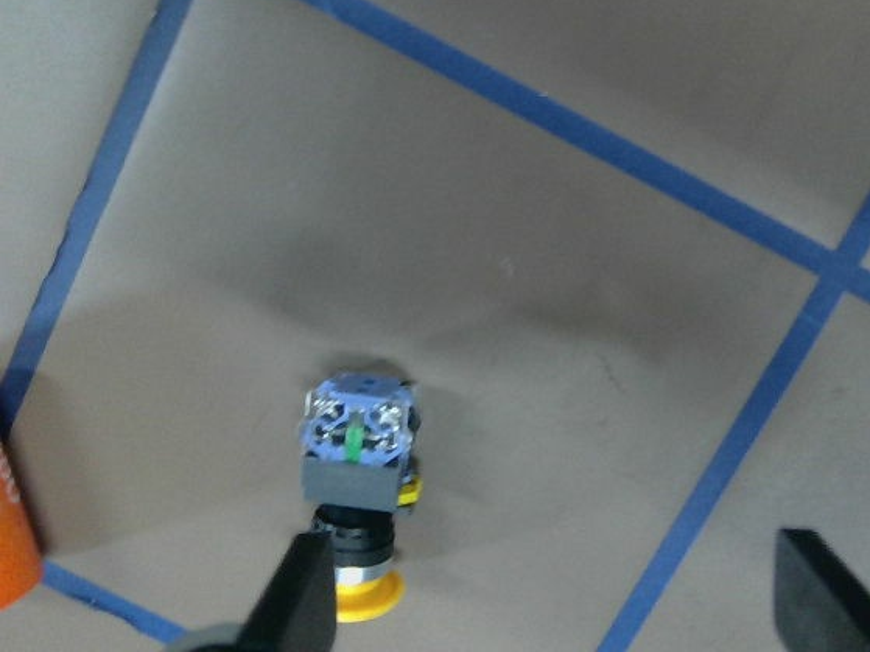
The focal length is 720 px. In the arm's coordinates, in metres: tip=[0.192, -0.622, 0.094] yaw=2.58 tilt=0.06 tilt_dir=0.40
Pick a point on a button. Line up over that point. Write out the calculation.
Button: at (361, 466)
Where the gripper would land: (546, 403)
Gap right in the picture ≈ -0.059 m
Gap up in the picture ≈ -0.011 m
Picture right, in the arm's axes = (cos(yaw), sin(yaw)) = (cos(2.58), sin(2.58)) = (-0.846, 0.533)
Picture up, in the arm's axes = (-sin(yaw), cos(yaw)) = (-0.533, -0.846)
Move = gap right * picture right + gap up * picture up = -0.059 * (-0.846, 0.533) + (-0.011) * (-0.533, -0.846) = (0.056, -0.022) m
Target = tip + move = (0.192, -0.622) + (0.056, -0.022) = (0.248, -0.644) m
Length of the move = sqrt(0.056^2 + (-0.022)^2) = 0.060 m
Lined up already (within 0.02 m)? 0.060 >= 0.02, so no
